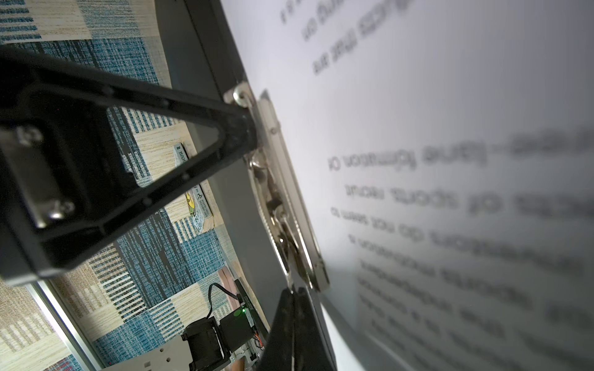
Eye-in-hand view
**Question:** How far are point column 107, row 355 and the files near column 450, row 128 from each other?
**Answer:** 92.8 centimeters.

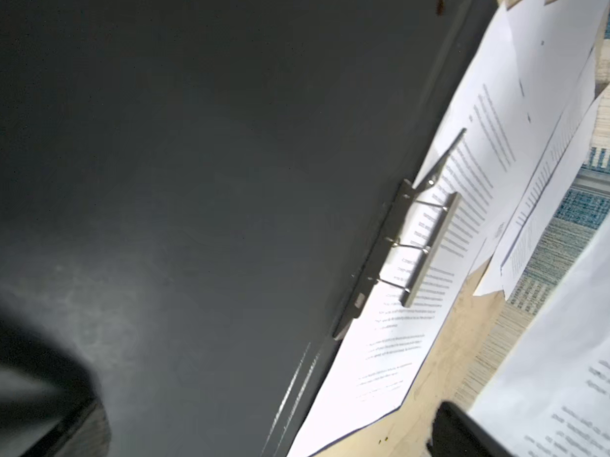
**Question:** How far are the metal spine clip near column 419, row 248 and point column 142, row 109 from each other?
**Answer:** 16.9 centimeters.

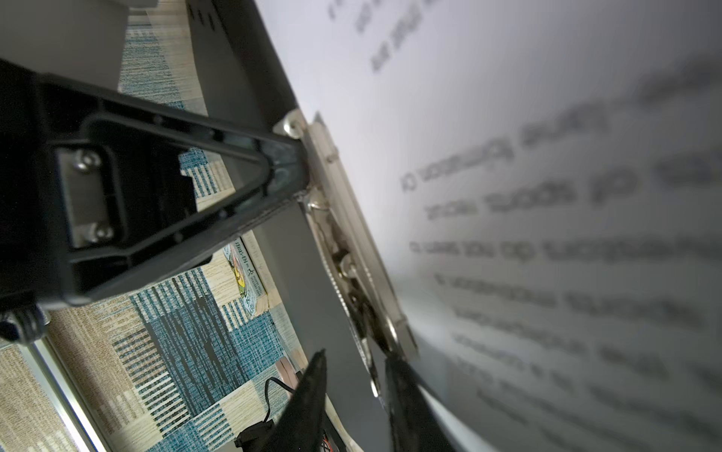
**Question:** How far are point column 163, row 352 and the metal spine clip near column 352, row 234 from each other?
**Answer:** 73.8 centimeters.

